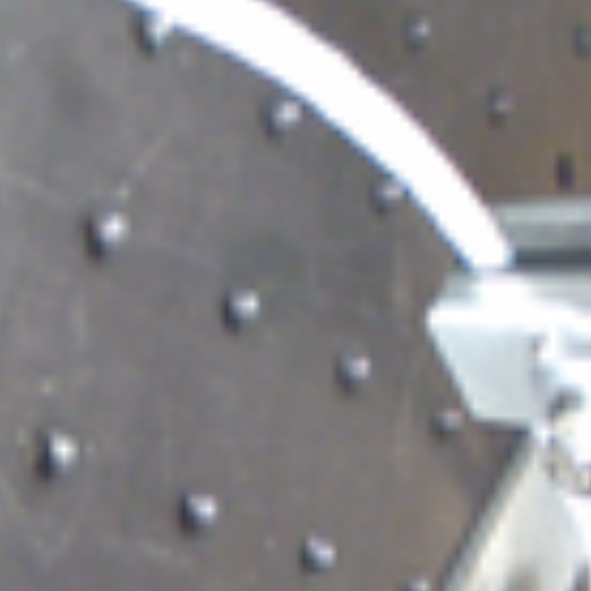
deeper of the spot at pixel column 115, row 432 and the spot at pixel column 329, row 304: the spot at pixel column 329, row 304
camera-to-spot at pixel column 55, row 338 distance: 12.9 cm
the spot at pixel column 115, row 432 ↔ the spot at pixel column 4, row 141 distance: 3.6 cm
